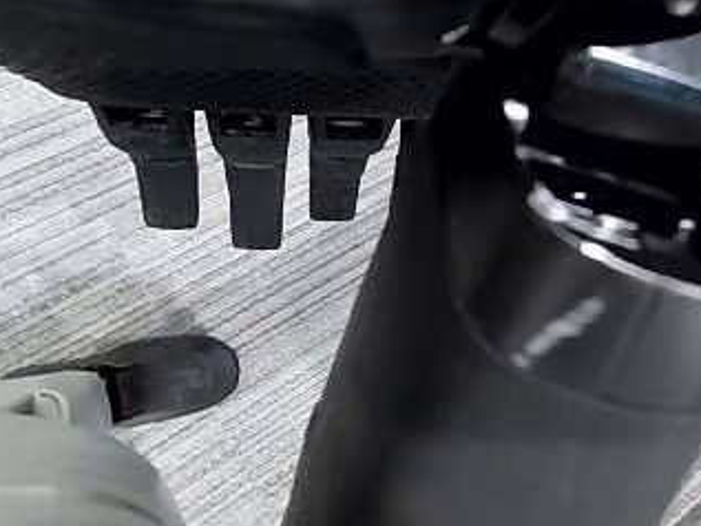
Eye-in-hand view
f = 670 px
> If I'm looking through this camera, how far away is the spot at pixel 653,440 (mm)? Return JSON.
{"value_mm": 66}
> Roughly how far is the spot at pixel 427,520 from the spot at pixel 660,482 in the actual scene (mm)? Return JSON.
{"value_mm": 25}
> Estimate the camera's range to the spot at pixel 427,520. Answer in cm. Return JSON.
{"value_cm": 7.7}
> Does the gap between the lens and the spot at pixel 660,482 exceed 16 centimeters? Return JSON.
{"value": false}
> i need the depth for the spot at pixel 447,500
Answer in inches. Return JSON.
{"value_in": 2.9}
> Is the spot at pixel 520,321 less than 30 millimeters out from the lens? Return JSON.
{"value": false}
